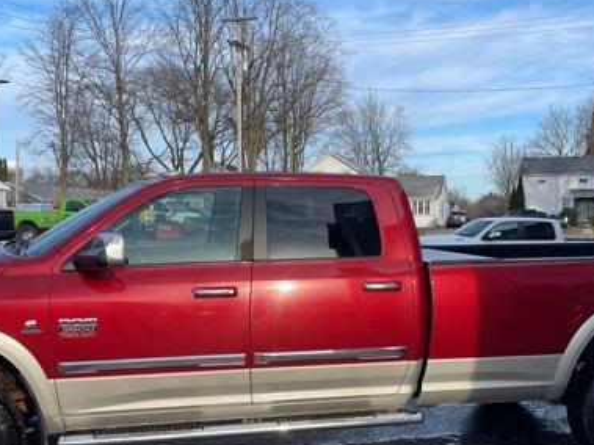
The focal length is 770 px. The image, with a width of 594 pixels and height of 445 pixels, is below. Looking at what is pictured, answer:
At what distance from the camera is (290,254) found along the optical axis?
4666mm

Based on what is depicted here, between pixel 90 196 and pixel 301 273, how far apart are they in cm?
5263

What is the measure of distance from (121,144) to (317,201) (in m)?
47.3

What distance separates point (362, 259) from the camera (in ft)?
15.5

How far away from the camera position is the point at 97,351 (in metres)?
4.30

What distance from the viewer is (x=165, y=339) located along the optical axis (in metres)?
4.36

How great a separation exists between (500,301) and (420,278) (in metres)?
0.56

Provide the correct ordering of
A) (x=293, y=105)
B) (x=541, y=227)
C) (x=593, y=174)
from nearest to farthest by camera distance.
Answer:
(x=541, y=227)
(x=293, y=105)
(x=593, y=174)

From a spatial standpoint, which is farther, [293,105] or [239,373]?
[293,105]

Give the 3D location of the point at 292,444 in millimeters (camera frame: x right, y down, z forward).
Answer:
(-35, 1652, 5636)

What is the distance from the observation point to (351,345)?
4.60 meters

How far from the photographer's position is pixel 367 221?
4.88m

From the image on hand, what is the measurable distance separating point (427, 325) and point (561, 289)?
3.12 feet

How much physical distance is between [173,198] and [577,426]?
10.2 feet

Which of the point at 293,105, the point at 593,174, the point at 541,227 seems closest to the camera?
the point at 541,227

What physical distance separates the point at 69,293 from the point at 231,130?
45.2 m

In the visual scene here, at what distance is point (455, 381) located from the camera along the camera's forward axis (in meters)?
4.84

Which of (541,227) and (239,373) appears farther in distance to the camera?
(541,227)

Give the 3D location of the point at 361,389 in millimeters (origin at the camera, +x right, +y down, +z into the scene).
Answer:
(397, 1031, 4678)

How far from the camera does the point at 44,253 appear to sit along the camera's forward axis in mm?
4441

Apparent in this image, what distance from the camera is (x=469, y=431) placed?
597 centimetres

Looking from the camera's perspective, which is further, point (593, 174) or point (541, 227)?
point (593, 174)

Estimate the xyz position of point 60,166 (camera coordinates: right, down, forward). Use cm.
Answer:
(-1620, -378, 5309)
